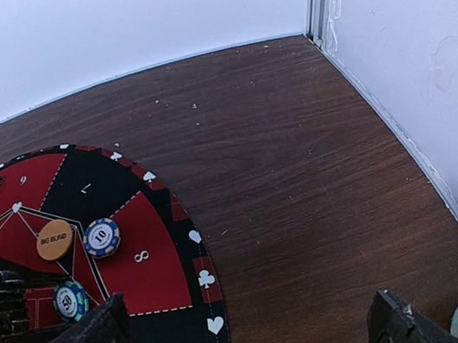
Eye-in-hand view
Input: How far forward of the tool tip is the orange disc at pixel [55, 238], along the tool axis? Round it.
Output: For the fingertips to be even with the orange disc at pixel [55, 238], the arm must advance 5 in.
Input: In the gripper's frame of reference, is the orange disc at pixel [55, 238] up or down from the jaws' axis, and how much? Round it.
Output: The TCP, moving up or down in the gripper's frame to center on the orange disc at pixel [55, 238], needs to go 4 in down.
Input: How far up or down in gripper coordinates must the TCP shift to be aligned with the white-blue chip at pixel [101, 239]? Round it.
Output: The TCP, moving up or down in the tool frame to center on the white-blue chip at pixel [101, 239], needs to go 3 in down.
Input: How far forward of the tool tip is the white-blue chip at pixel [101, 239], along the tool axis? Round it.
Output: For the fingertips to be even with the white-blue chip at pixel [101, 239], the arm must advance 5 in.
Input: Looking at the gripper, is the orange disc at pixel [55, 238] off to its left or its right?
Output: From the hand's current position, the orange disc at pixel [55, 238] is to the left.
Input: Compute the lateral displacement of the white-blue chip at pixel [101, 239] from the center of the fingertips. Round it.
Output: Seen from the wrist camera, the white-blue chip at pixel [101, 239] is offset from the fingertips by 6 in left.
